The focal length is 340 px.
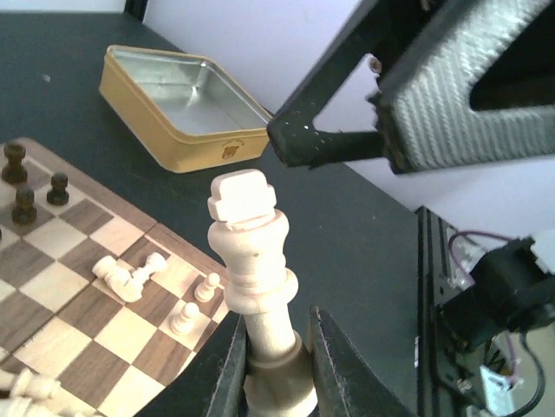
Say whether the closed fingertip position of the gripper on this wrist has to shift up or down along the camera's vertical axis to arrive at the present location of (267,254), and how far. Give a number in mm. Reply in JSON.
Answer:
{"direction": "up", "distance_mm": 24}

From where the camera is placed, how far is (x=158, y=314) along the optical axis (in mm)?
252

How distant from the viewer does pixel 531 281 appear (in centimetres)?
35.2

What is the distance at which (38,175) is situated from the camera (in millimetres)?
284

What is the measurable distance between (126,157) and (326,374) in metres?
0.381

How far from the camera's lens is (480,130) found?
60 mm

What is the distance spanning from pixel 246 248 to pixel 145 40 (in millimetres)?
687

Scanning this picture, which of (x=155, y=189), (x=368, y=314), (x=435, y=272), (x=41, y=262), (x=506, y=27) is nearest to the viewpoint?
(x=506, y=27)

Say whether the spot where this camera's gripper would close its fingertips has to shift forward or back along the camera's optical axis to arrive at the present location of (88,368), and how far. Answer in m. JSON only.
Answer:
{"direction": "forward", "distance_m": 0.111}

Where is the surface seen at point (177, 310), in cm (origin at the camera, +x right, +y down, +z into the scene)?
(-7.8, 7.7, 26.2)

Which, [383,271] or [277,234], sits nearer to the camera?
[277,234]

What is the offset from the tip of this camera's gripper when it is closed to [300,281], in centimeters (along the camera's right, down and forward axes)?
(2.4, 4.7, 28.8)

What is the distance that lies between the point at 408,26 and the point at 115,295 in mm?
243

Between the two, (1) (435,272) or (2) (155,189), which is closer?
(2) (155,189)

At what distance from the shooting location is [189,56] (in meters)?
0.529

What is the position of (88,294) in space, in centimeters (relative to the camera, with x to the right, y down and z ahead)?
(-13.3, 5.9, 23.7)

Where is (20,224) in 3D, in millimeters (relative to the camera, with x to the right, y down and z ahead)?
(-190, 10, 247)

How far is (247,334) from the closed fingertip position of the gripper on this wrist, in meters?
0.021

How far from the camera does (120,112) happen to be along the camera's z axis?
42.6cm

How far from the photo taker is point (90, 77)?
0.459m

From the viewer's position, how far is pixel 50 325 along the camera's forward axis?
0.697 ft

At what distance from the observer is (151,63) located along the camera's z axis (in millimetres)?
486

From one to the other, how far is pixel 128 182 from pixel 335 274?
0.261 meters

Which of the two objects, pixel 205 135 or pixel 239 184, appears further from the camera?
pixel 205 135

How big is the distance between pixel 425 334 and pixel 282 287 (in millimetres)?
414

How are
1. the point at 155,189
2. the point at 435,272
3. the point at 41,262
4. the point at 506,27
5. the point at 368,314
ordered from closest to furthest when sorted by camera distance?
the point at 506,27 → the point at 41,262 → the point at 155,189 → the point at 368,314 → the point at 435,272

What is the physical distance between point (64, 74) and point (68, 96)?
0.051 metres
